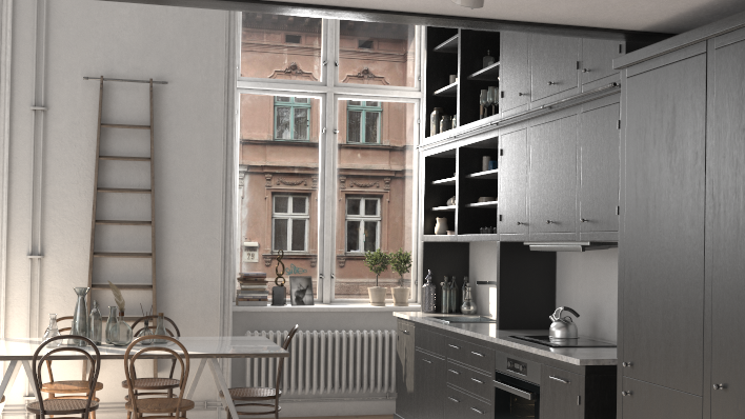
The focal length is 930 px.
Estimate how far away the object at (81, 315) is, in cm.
644.7
